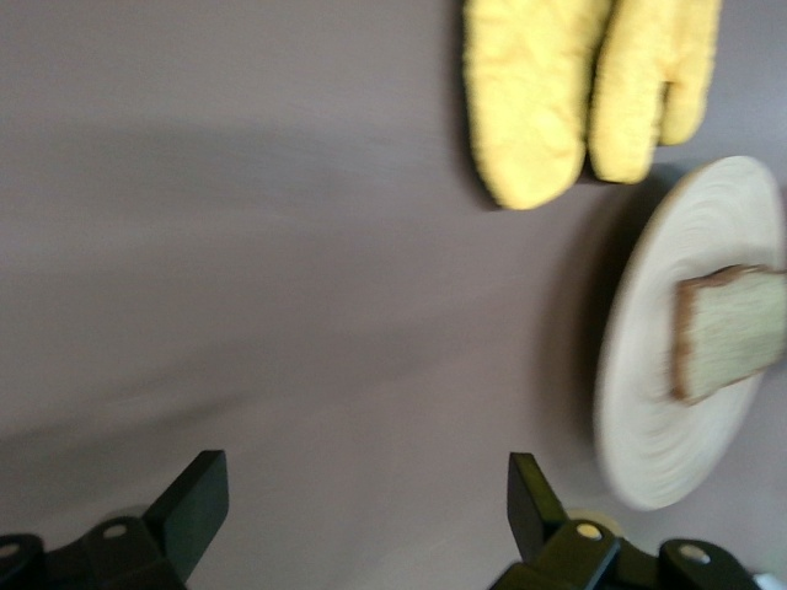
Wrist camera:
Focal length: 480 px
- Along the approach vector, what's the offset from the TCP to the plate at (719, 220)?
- About 0.234 m along the axis.
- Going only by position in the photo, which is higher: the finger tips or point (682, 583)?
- The finger tips are higher in the photo.
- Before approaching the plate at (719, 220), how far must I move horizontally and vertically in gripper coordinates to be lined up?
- Move the gripper 0.274 m to the right and 0.108 m up.
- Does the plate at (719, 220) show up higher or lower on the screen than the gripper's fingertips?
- In the photo, the plate at (719, 220) appears higher than the gripper's fingertips.
